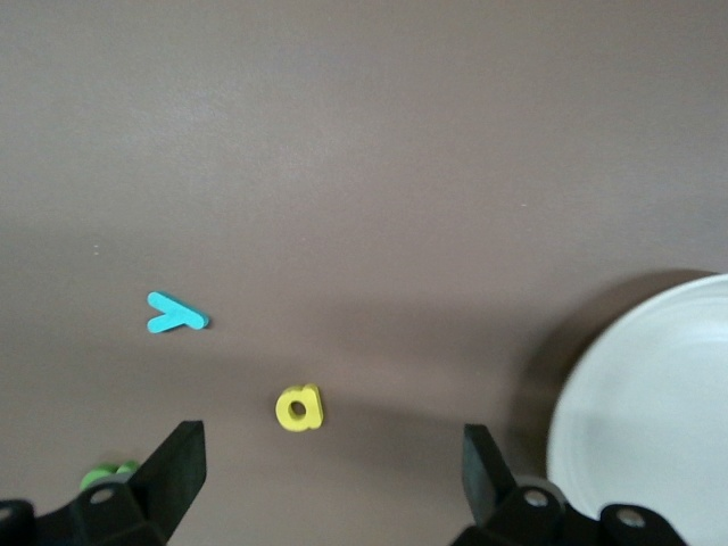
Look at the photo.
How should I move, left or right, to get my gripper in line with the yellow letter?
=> left
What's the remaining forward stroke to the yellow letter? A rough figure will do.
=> 9cm
